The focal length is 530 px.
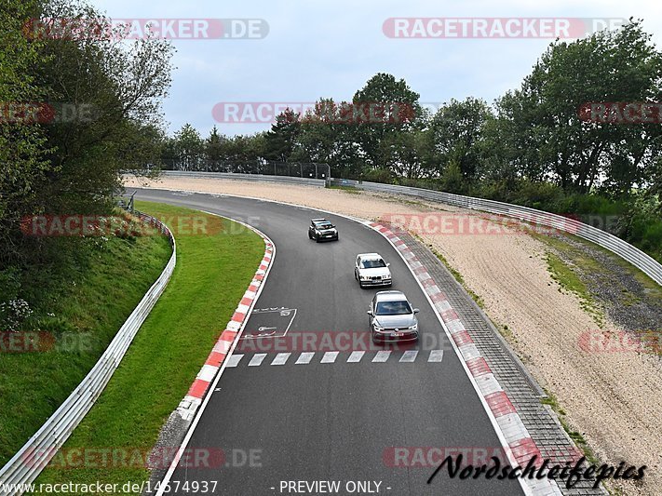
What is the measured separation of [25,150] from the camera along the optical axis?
14.4 metres

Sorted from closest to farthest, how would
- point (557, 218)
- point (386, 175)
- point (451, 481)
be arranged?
point (451, 481) → point (557, 218) → point (386, 175)

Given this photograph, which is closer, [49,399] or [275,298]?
[49,399]

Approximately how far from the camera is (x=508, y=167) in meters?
46.7

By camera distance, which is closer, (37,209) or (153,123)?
(37,209)

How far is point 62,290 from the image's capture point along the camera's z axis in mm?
20788

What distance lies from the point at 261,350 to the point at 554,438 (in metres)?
10.2

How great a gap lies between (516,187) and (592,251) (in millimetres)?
13877

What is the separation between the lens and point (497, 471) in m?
12.4

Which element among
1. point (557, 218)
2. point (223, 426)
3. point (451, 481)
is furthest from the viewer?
point (557, 218)

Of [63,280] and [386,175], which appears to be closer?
[63,280]

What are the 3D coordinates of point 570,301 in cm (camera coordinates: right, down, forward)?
(1102, 244, 2428)

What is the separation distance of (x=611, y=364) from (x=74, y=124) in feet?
70.9

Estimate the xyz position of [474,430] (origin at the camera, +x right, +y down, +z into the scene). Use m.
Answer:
(3.81, 4.85, 14.00)

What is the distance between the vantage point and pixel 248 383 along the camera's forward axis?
666 inches

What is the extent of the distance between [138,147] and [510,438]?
20671 mm

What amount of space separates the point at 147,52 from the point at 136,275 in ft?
34.8

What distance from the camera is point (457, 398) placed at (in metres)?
15.6

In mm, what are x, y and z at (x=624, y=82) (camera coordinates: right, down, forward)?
(22410, -12662, 40269)

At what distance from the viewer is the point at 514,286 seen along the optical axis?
85.2 ft

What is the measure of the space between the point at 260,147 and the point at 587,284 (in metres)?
54.4

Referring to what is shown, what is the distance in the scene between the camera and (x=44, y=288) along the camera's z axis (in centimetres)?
1998

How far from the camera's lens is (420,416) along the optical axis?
14737 millimetres
